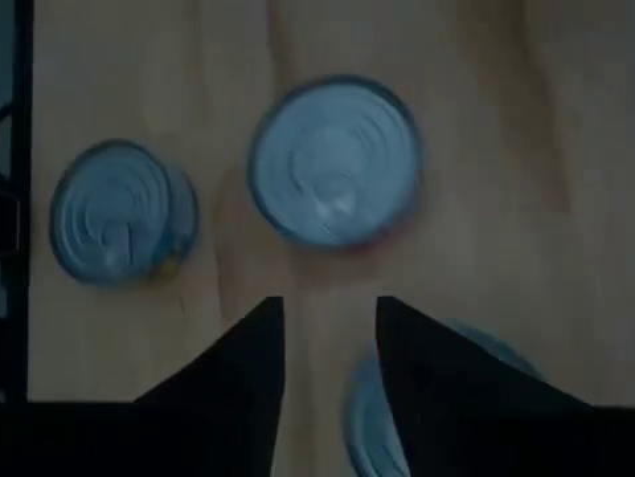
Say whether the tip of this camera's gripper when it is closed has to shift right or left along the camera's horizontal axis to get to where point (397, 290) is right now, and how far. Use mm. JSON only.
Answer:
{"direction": "right", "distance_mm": 37}

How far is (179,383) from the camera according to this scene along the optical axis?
61mm

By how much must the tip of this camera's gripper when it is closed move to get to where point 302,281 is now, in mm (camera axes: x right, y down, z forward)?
(-12, 4, 125)

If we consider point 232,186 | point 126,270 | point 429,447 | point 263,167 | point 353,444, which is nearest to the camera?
point 429,447

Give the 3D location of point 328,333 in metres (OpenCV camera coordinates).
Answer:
(0.006, 0.050, 0.227)

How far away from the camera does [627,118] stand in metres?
0.208

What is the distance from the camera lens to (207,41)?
0.279m

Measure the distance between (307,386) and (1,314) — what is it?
227 millimetres

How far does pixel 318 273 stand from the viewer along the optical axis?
233 millimetres

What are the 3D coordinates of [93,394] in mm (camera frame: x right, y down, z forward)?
(-141, 97, 257)

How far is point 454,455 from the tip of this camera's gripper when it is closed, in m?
0.048

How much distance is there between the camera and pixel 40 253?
11.28 inches

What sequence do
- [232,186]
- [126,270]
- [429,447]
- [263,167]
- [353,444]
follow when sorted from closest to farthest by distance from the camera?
[429,447] → [353,444] → [263,167] → [126,270] → [232,186]

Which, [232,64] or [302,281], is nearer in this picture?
[302,281]

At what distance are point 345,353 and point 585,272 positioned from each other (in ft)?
0.385

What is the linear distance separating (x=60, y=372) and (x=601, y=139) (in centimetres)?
33.4

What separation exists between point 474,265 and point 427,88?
9.8 centimetres

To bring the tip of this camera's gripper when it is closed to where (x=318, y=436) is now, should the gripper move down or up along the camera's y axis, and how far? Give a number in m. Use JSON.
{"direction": "down", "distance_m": 0.082}

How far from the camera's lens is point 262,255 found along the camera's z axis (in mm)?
243

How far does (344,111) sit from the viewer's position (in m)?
0.200

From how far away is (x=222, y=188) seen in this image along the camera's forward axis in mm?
257

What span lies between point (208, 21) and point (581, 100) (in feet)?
0.738

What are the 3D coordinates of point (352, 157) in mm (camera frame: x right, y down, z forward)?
(16, -37, 197)

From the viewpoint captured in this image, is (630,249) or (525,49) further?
(525,49)

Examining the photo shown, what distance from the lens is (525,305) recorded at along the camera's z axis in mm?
205

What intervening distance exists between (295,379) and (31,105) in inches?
11.24

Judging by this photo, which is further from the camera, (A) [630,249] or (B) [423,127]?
(B) [423,127]
